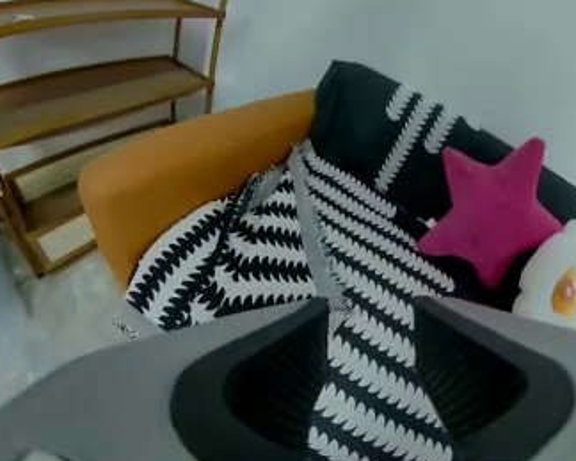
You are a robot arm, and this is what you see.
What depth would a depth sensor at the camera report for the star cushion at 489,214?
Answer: ~431 mm.
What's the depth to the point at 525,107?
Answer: ~425 mm.
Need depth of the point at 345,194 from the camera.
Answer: ~658 mm.
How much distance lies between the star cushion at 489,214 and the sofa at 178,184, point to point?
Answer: ~576 mm.
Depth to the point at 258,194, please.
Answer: ~573 mm.
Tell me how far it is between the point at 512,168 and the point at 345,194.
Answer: ~398 mm.
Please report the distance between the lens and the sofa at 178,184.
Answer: ~450 mm.
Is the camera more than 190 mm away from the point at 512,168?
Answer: Yes.
